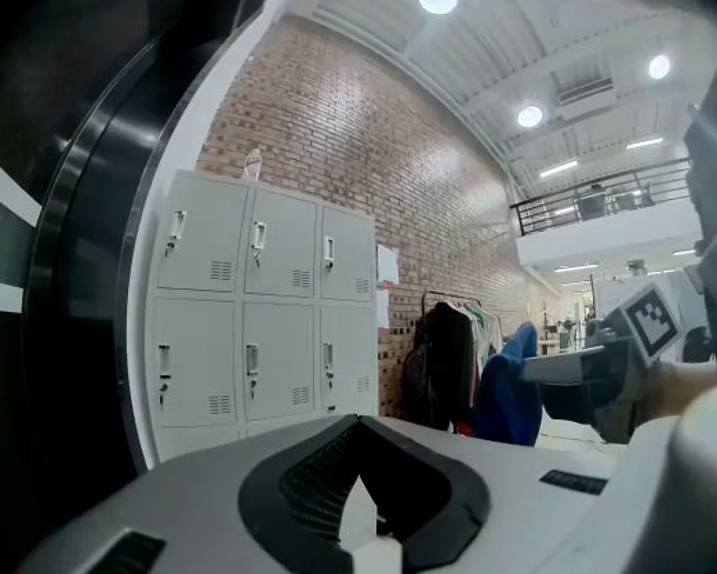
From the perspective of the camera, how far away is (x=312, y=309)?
2.640 ft

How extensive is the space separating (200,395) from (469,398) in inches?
62.75

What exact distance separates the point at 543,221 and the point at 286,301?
20.024 feet

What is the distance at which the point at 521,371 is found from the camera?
16.9 cm

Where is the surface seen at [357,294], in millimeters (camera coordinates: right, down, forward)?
(-3, 34, 939)

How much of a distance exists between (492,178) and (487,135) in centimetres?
122.5

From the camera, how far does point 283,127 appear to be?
1.33m

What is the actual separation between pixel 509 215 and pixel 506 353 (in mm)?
5578

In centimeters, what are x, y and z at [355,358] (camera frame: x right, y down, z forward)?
(-1.6, 31.0, 87.4)

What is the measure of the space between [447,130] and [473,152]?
973mm

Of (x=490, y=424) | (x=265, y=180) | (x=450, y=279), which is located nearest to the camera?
(x=490, y=424)

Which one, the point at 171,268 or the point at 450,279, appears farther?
the point at 450,279

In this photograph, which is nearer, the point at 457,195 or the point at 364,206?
the point at 364,206

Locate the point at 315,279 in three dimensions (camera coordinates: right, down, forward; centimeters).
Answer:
(-17.5, -3.2, 83.4)

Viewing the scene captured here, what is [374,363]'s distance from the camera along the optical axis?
924 mm

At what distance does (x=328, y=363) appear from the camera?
0.80 meters

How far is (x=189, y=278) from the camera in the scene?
1.897 feet

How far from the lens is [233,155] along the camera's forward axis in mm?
1102

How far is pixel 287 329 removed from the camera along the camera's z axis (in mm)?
735

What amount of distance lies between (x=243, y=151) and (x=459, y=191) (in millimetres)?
2737

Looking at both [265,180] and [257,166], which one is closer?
[257,166]

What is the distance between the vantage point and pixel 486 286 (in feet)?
8.96

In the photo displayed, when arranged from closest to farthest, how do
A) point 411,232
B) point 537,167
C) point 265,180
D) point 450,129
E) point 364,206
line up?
point 265,180
point 364,206
point 411,232
point 450,129
point 537,167
